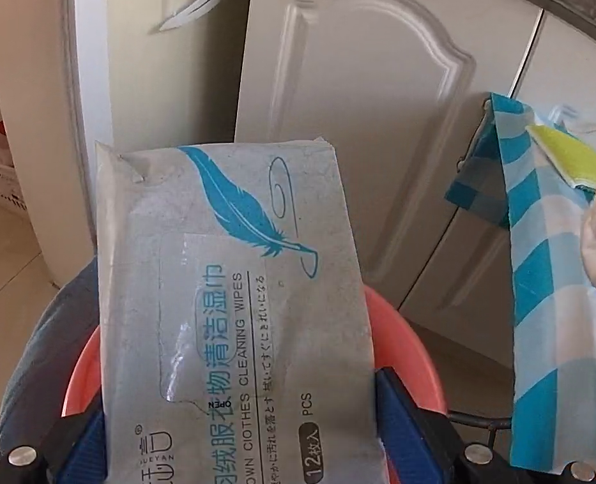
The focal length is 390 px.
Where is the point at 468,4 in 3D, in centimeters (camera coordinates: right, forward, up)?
(23.2, 41.1, 31.2)

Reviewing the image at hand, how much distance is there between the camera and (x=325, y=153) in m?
0.146

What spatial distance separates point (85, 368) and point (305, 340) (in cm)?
13.3

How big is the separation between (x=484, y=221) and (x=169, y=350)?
0.600m

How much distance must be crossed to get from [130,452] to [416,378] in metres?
0.188

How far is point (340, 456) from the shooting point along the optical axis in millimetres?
104

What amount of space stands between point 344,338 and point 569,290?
0.171 metres

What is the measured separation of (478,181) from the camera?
0.544m

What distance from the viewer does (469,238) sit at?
618 millimetres

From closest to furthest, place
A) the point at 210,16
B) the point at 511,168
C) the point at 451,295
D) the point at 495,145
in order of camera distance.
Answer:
1. the point at 511,168
2. the point at 495,145
3. the point at 210,16
4. the point at 451,295

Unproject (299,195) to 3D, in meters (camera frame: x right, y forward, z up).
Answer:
(0.001, 0.133, 0.016)

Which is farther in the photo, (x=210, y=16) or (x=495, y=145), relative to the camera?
(x=210, y=16)

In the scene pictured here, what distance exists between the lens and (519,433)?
0.540ft

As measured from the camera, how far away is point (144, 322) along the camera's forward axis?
9.9 cm

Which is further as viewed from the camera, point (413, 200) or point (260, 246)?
point (413, 200)

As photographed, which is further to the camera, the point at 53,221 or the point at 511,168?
the point at 53,221

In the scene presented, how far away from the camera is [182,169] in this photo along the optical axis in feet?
0.384

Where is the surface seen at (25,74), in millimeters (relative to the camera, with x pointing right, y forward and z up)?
(-350, 392, 235)

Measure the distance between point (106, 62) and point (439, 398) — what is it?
46.7 centimetres

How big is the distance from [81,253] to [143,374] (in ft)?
1.923

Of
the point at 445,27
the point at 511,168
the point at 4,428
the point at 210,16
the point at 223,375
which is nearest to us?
the point at 223,375

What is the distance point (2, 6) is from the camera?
1.102ft

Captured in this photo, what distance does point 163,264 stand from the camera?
0.105m
